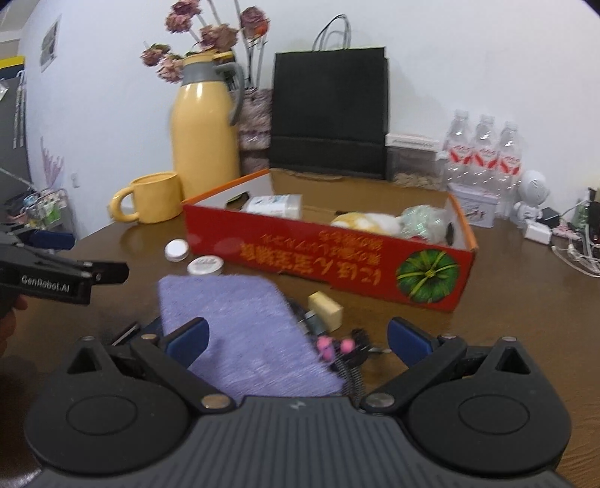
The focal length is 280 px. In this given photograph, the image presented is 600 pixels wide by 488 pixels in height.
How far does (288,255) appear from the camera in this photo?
11.23 inches

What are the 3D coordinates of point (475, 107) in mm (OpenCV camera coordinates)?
(392, -321, 471)

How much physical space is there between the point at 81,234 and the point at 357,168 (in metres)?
1.695

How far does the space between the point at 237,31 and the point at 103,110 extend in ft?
2.877

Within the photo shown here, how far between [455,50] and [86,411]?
2.404ft

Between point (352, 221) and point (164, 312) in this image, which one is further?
point (352, 221)

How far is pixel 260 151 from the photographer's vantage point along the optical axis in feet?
2.000

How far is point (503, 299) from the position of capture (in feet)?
0.839

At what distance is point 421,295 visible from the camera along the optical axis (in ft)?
0.805

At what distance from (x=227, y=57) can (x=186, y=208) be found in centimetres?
38.6

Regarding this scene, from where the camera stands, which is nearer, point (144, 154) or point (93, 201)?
point (144, 154)

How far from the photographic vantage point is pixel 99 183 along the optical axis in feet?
3.544

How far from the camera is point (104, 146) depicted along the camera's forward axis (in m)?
0.966

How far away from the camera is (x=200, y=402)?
0.054 meters

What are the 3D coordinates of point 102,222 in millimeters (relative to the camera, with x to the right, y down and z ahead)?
(-1021, -151, 1187)

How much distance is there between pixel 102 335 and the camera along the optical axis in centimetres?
20.4

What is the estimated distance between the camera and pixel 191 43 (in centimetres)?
64.0

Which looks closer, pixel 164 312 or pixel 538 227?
pixel 164 312

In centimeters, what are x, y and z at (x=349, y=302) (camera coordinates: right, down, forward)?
(4.8, 4.9, 26.3)

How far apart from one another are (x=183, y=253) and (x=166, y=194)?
0.180 m

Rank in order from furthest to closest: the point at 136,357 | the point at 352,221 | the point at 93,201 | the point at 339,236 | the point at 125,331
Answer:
the point at 93,201 > the point at 352,221 > the point at 339,236 > the point at 125,331 > the point at 136,357

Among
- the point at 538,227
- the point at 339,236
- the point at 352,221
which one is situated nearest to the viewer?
the point at 339,236

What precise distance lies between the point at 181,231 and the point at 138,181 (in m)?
0.167
